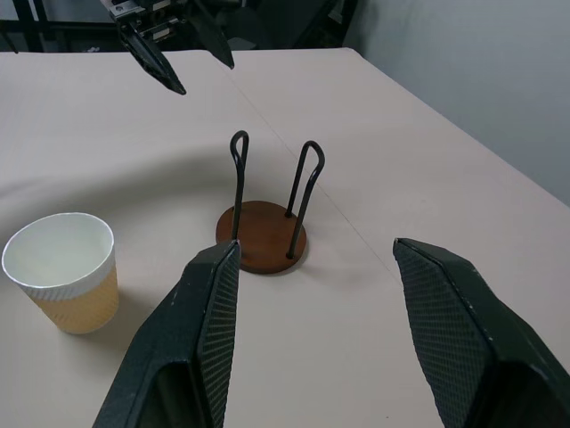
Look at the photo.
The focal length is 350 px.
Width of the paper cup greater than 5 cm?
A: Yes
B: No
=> A
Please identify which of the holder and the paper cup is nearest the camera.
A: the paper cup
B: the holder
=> A
